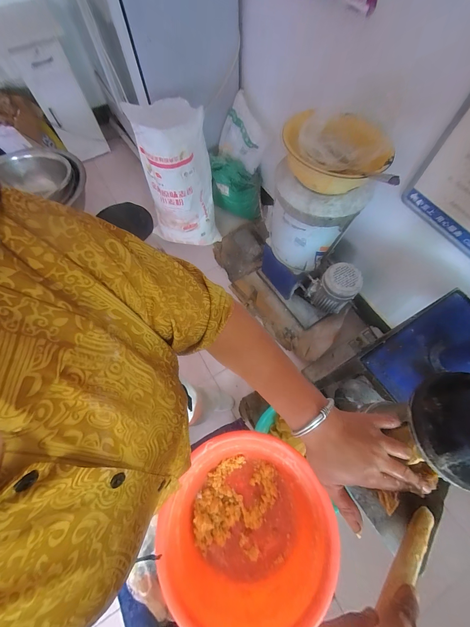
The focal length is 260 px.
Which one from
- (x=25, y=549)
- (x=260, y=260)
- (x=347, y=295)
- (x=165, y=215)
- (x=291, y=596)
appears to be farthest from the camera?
(x=260, y=260)

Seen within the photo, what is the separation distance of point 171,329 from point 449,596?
174.4 centimetres

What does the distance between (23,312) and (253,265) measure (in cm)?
147.7

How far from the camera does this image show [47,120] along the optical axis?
1687 mm

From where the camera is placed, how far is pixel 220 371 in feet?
4.520

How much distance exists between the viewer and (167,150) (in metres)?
1.060

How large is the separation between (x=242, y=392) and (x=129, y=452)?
3.761ft

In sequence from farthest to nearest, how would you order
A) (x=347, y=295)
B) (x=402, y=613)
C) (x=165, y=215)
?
(x=165, y=215), (x=347, y=295), (x=402, y=613)

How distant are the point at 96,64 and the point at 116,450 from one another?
91.65 inches

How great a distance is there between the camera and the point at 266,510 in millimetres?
769

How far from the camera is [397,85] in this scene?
2.719 feet

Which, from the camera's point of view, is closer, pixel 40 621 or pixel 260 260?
pixel 40 621

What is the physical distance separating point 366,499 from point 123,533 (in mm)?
297

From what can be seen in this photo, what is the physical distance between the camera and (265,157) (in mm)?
1379

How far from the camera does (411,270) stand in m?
1.071

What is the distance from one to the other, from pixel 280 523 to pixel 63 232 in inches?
36.03

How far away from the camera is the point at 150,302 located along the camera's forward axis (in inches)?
10.54

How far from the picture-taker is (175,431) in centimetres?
28.4

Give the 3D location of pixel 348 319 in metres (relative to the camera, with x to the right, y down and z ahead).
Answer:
(0.650, 0.037, 1.487)

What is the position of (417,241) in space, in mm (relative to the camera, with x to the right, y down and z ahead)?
(694, -276, 989)

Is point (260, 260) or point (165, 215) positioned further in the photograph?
point (260, 260)

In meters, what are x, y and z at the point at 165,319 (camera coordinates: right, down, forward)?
(-0.079, 0.007, 0.295)

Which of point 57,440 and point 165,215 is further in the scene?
point 165,215
